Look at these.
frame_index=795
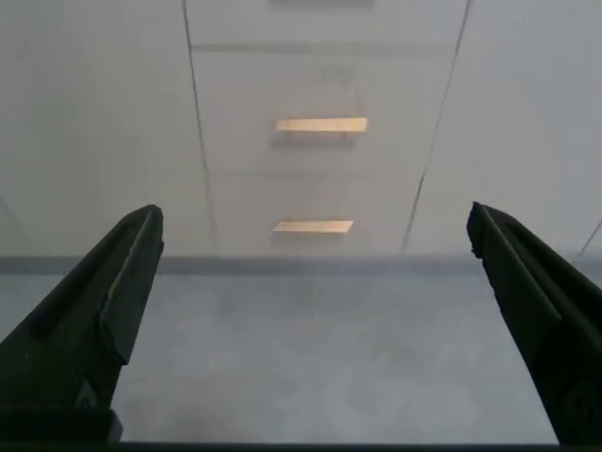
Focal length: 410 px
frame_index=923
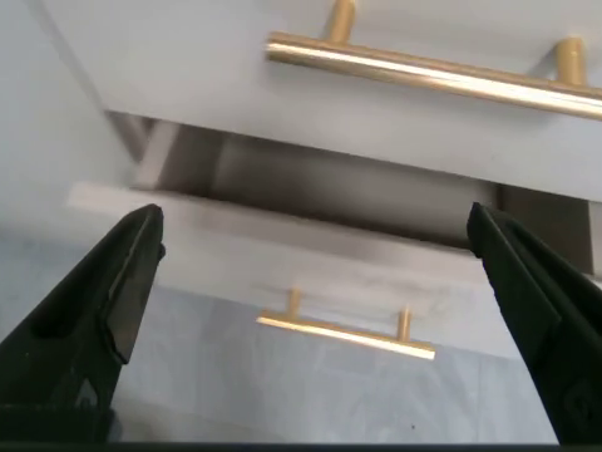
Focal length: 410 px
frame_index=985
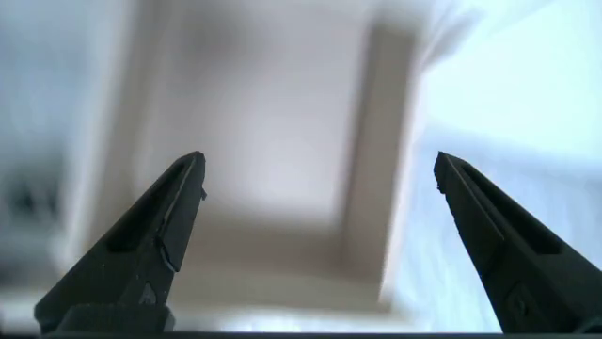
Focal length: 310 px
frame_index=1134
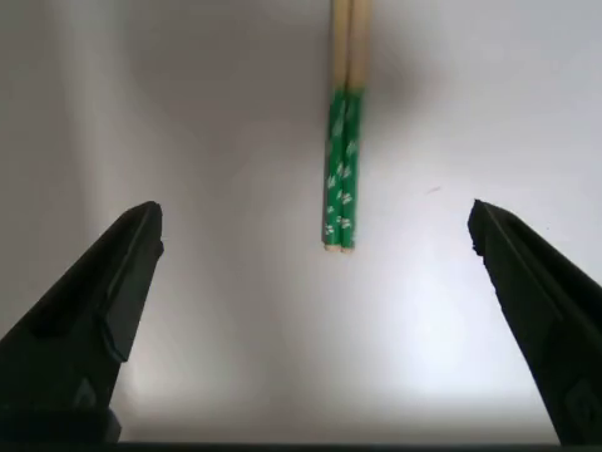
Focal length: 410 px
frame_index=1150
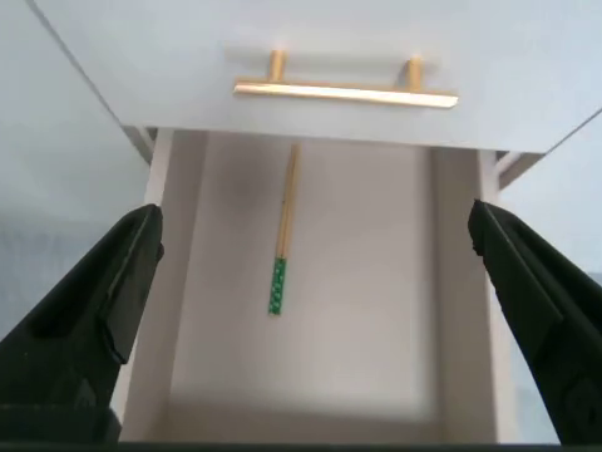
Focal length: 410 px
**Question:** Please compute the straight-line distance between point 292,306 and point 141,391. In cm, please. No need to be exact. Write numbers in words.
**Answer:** Twenty-one centimetres

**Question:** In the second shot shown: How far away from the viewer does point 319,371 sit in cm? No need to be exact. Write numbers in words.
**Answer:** Seventy-three centimetres

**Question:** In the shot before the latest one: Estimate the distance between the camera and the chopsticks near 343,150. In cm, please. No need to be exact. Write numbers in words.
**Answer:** Twenty-one centimetres

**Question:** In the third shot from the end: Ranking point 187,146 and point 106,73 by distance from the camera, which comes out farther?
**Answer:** Point 187,146

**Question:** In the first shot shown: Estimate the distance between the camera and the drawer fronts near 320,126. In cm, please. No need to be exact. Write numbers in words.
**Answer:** Sixty-eight centimetres

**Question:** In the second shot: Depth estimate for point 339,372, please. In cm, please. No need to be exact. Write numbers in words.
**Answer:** Seventy-three centimetres

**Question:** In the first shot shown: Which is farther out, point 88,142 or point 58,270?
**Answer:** Point 58,270

